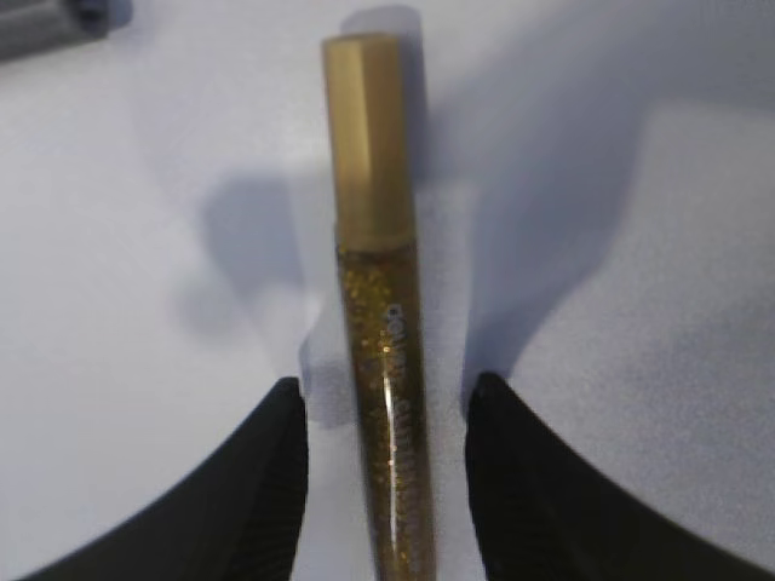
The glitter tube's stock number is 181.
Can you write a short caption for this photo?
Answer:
A slim tube of gold glitter lies on a pale surface near a robot's gripper.
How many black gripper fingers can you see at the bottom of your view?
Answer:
Two fingers
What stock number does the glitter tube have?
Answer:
The glitter tube's stock number is 181.
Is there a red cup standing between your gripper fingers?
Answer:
No, there is no red cup in view.
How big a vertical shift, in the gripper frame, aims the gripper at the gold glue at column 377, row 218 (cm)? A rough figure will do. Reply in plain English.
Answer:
You need 4 cm up.
